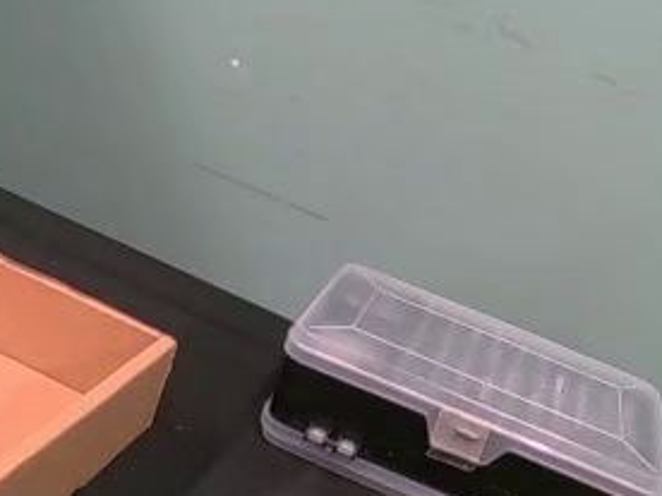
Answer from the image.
(1) Using depth, how far is the organiser case at (473, 420) from the spot at (20, 99)?
Solution: Approx. 59.0 cm.
(2) Tell me the distance between the spot at (377, 307) and the spot at (627, 382).
Solution: Approx. 11.6 cm.
(3) Distance of the spot at (543, 109) relative to the spot at (166, 478)?
Solution: Approx. 43.2 cm.
(4) Looking at this photo, what's the depth of the spot at (166, 478)?
Solution: Approx. 33.4 cm.
(5) Checking: how far is the spot at (543, 109) from my camera right now?
Solution: Approx. 66.8 cm.
